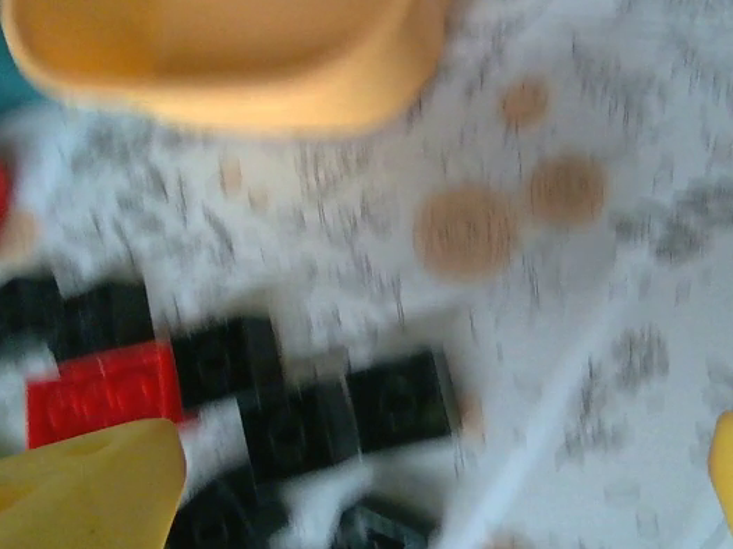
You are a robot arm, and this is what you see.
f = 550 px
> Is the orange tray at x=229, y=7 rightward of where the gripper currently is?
no
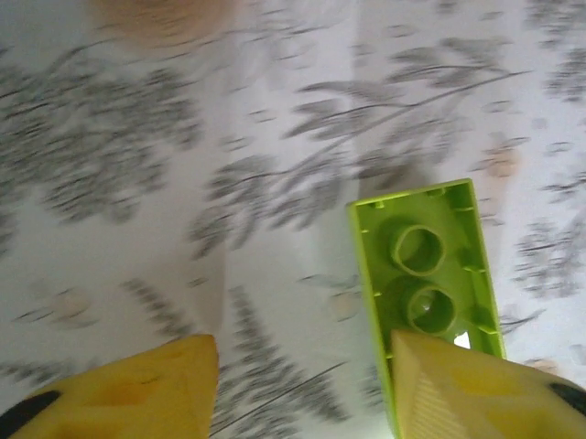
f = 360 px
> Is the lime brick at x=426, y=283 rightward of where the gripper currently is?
yes
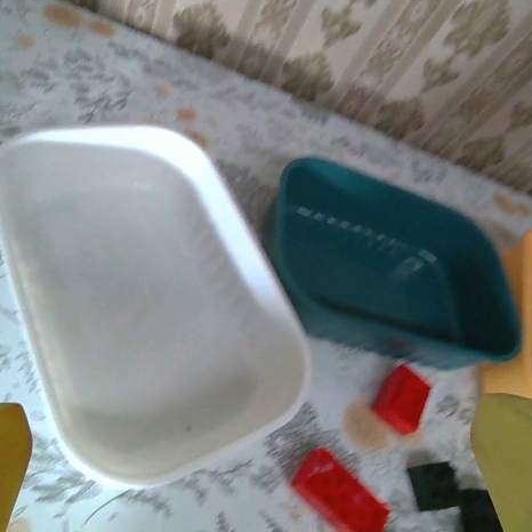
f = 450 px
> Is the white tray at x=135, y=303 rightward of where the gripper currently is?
no
